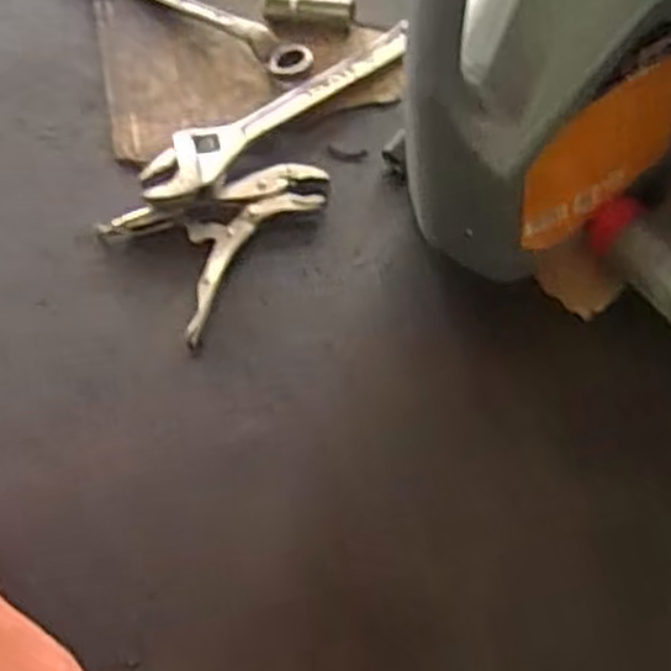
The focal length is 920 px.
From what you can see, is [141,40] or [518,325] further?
[141,40]

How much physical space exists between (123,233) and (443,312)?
25.6cm

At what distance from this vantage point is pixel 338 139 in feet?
2.464

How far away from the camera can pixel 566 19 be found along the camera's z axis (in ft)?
1.681

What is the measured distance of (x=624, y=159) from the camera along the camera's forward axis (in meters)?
0.606

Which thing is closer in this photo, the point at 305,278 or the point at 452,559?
the point at 452,559

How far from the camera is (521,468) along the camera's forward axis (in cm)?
59.1

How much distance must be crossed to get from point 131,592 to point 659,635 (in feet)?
1.060

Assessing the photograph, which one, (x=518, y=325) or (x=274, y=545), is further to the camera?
(x=518, y=325)

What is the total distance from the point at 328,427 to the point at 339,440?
0.046 feet

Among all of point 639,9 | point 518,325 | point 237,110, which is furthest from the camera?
point 237,110

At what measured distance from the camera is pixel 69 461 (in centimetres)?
64.0

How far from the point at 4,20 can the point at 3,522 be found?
1.660 ft

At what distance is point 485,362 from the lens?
25.04 inches

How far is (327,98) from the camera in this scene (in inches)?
30.27

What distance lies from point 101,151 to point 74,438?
268mm

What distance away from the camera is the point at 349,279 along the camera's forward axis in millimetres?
690

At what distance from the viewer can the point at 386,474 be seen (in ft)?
1.977

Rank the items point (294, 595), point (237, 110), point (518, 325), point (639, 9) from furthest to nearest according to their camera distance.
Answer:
1. point (237, 110)
2. point (518, 325)
3. point (294, 595)
4. point (639, 9)

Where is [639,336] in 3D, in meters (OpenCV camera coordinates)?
(0.211, 0.000, 0.624)

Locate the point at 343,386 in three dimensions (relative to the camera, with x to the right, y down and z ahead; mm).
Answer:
(6, 36, 646)

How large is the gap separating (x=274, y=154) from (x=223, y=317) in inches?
5.93

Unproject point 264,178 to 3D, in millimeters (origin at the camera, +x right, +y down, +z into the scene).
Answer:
(-54, -122, 728)
